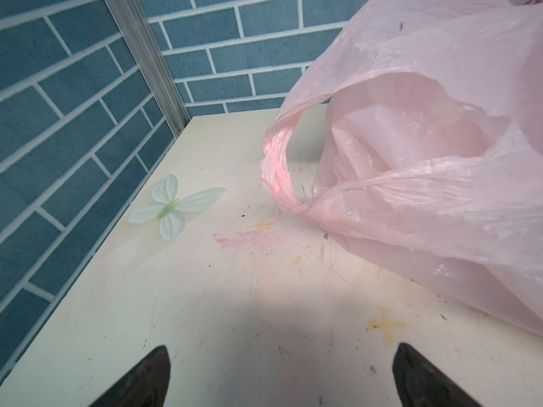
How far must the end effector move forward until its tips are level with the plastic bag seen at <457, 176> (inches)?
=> 1.0 in
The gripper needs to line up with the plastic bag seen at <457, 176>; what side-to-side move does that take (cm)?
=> 7.2 cm to the right
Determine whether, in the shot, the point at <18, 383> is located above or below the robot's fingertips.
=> below
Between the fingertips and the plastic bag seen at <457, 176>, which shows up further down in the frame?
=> the fingertips
